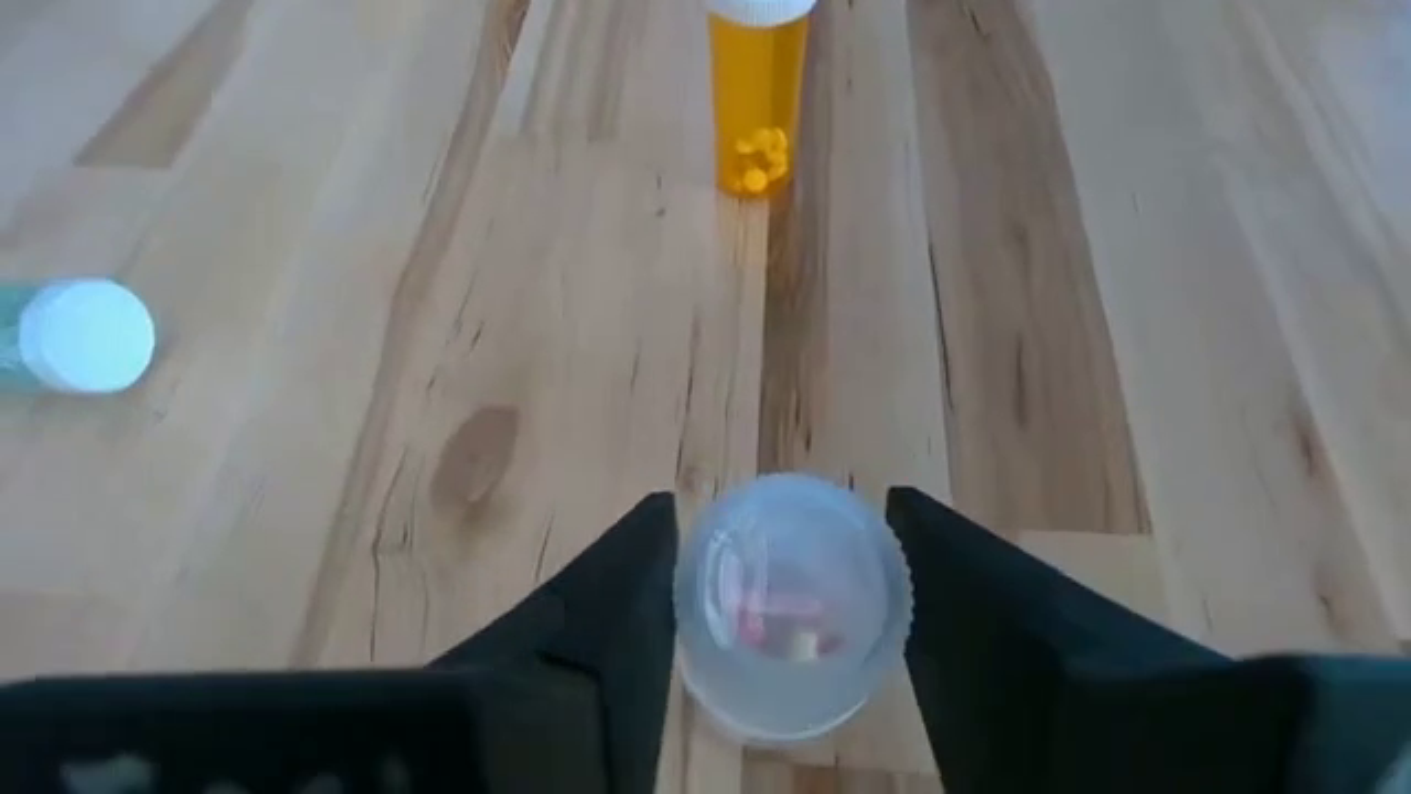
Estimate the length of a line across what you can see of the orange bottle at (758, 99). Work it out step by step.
Real size ≈ 2.2 cm
Edges: (713, 99), (799, 99)
Size in pixels = 799 - 713 = 86 px
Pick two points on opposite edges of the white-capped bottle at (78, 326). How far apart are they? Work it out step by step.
Real size ≈ 2.7 cm
Edges: (78, 279), (78, 393)
Size in pixels = 393 - 279 = 114 px
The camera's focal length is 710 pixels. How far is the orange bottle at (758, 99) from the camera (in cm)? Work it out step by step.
Distance = focal length · real size / size in pixels = 710 · 2.2 / 86 = 18.2 cm
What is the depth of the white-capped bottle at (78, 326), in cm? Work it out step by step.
Distance = focal length · real size / size in pixels = 710 · 2.7 / 114 = 16.8 cm
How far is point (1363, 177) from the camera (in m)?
0.202
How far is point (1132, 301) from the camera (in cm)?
18.3
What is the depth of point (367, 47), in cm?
23.8
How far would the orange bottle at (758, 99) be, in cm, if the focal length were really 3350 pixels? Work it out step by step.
Distance = focal length · real size / size in pixels = 3350 · 2.2 / 86 = 85.7 cm
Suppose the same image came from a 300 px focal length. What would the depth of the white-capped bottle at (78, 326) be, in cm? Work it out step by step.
Distance = focal length · real size / size in pixels = 300 · 2.7 / 114 = 7.1 cm
